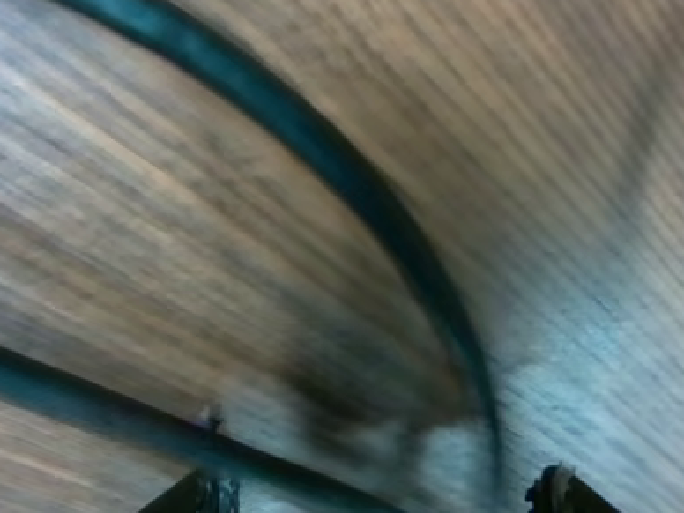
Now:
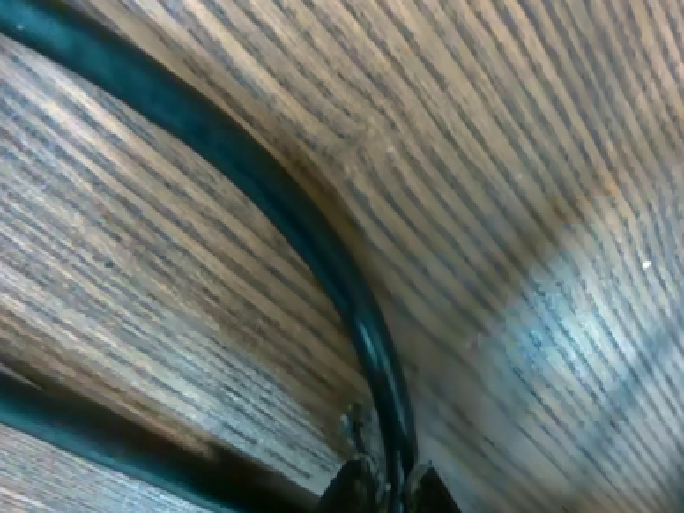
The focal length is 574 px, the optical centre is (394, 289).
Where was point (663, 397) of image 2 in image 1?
[562, 166]
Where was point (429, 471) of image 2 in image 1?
on the gripper
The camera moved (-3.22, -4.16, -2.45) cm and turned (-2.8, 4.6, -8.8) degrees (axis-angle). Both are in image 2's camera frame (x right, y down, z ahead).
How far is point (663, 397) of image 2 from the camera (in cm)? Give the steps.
Same point in image 1: (562, 166)
Lens distortion: small
Corrected for the turn = (562, 166) rotated by (2.8, -4.6, 8.8) degrees = (533, 163)
Parallax in y = 163 - 397 = -234 px
Pixels from centre = 163 - 289 = -126 px
Depth = (focal length * move down - pixels from centre * move ahead) / parallax = (574 * (-4.16) - (-126) * (-2.45)) / (-234) = (-2387.84 - 308.7) / (-234) = -2696.54 / (-234) = 11.5 cm
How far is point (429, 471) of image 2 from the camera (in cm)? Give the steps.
Same point in image 1: it moves with the camera, so can't triangulate
Estimated depth ~ 8.7 cm
